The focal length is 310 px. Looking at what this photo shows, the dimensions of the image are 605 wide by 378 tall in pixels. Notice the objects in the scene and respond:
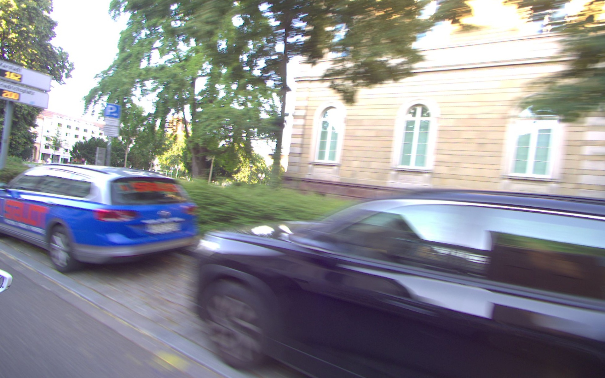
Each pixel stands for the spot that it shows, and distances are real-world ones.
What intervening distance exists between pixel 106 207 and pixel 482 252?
4264 mm

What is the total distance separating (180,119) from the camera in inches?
686

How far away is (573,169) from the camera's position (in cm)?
1313

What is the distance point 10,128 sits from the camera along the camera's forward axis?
32.0 m

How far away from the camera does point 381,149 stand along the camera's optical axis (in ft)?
56.6

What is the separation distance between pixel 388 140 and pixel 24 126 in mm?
37373

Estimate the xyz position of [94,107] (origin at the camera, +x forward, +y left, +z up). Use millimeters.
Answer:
(14509, 9772, 4048)

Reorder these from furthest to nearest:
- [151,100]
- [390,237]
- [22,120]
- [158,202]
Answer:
[22,120], [151,100], [158,202], [390,237]

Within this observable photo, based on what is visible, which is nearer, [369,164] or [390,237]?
[390,237]

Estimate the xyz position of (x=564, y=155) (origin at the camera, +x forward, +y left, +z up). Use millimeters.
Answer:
(13301, -11159, 1732)

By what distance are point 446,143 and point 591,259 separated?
1434cm

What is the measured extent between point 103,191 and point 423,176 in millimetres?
14863

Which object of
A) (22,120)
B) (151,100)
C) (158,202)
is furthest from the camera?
(22,120)

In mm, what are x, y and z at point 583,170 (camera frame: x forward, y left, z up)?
(12899, -11595, 1088)

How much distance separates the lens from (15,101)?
9.54 metres

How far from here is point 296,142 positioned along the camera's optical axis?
1991cm

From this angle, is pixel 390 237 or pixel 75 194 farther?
pixel 75 194

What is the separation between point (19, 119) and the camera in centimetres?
3230

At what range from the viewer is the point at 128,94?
12838 mm

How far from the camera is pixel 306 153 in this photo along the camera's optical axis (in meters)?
19.6

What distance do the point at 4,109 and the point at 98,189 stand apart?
37550mm

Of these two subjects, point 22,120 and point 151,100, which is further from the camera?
point 22,120

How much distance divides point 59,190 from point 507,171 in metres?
16.2
